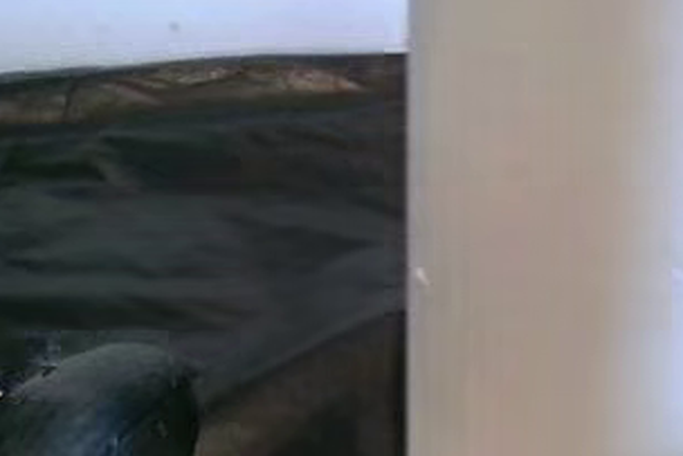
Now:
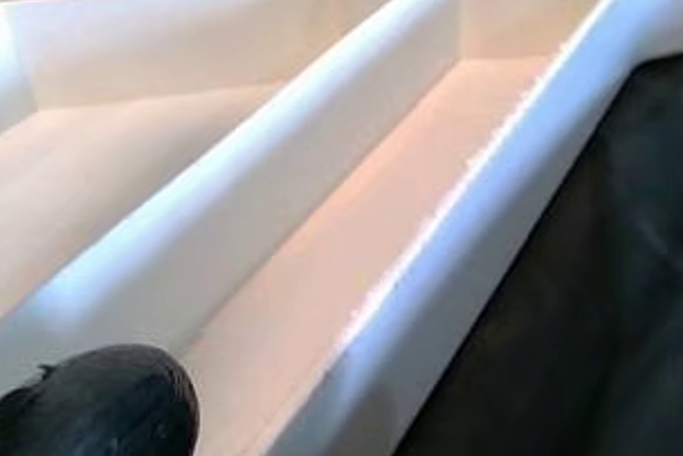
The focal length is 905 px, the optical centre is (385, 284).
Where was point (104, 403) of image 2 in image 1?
on the gripper
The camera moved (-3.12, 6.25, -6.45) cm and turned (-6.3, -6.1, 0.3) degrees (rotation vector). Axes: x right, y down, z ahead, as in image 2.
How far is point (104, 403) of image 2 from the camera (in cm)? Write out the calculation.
Match in image 1: it moves with the camera, so can't triangulate
Depth by eye: about 7.8 cm
